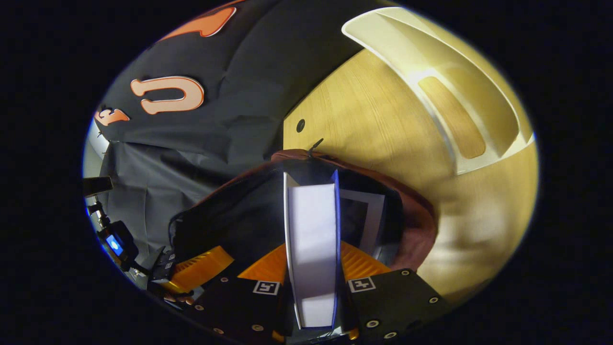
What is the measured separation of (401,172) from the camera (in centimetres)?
23.0

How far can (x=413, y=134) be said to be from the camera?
20.6cm

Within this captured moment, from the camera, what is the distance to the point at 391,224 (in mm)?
203

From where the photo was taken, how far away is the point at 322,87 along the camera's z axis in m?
0.41

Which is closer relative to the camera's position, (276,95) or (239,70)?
(239,70)

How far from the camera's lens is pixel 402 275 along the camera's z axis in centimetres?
6.1

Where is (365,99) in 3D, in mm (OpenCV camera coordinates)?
(132, -196, 287)

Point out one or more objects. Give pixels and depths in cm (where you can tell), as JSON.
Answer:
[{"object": "book", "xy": [311, 239], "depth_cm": 10.8}, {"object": "schoolbag", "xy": [412, 225]}]

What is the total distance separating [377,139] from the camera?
269 mm

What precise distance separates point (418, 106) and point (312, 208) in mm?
265

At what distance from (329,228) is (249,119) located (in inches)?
23.40

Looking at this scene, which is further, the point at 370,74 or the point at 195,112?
the point at 195,112

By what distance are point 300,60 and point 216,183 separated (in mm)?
657

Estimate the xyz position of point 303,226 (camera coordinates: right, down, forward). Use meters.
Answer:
(-0.002, 0.042, 0.111)

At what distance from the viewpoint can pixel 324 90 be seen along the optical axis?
40.0 cm

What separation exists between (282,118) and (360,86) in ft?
1.24

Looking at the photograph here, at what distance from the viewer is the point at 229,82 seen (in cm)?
31.7

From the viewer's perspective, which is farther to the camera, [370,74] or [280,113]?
[280,113]
